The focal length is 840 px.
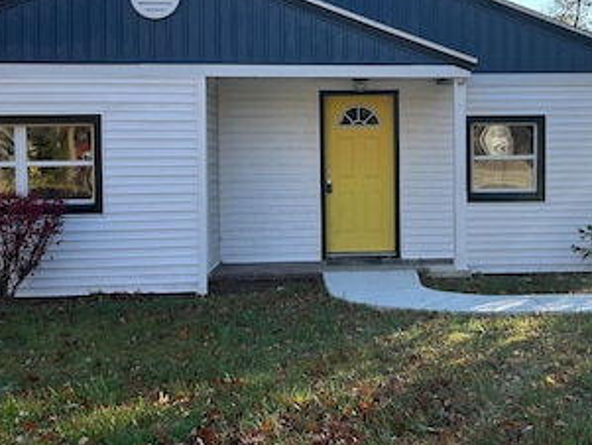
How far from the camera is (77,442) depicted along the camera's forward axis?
4982mm

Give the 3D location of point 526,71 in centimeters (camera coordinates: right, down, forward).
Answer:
(310, -203, 1103)

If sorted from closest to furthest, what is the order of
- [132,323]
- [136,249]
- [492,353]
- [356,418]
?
[356,418]
[492,353]
[132,323]
[136,249]

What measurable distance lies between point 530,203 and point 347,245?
2579 mm

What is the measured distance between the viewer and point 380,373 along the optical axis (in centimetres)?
615

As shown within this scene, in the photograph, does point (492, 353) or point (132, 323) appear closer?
point (492, 353)

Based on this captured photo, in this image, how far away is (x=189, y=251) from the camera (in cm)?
1014

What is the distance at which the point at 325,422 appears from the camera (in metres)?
5.10

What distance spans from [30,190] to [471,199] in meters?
5.52

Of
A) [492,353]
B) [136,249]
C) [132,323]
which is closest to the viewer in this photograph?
[492,353]

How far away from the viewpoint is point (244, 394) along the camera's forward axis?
5.73 meters

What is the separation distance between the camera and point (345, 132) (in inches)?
455

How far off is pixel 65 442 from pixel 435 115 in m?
7.66

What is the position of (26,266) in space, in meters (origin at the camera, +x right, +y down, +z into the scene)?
(-2.95, 0.48, 9.80)

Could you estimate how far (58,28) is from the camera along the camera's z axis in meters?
9.75

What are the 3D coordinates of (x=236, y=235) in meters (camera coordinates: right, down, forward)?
(-0.78, 0.17, 11.71)

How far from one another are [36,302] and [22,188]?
4.37ft

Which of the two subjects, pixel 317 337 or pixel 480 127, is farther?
pixel 480 127

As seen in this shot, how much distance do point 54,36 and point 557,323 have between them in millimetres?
6315

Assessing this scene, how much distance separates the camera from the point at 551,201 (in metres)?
11.2

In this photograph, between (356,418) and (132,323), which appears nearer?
(356,418)

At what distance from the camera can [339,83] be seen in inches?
449

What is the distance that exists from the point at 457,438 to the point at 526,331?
280 cm
